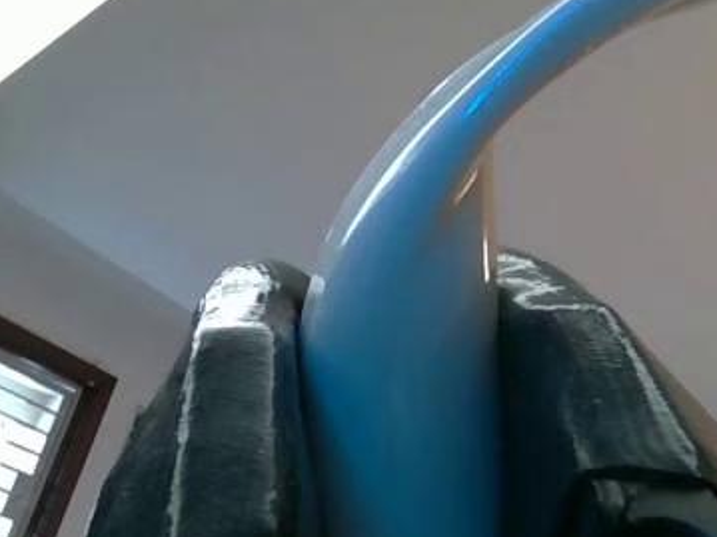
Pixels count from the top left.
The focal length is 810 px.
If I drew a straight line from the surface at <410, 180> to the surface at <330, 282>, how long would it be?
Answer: 1.2 cm
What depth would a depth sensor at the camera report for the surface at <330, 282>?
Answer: 7.5 cm
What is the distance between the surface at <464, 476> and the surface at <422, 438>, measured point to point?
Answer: 0.5 cm
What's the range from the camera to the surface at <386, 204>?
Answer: 7.4 cm
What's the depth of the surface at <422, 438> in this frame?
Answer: 7.2 cm
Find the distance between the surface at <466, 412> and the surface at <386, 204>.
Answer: 2.0 cm
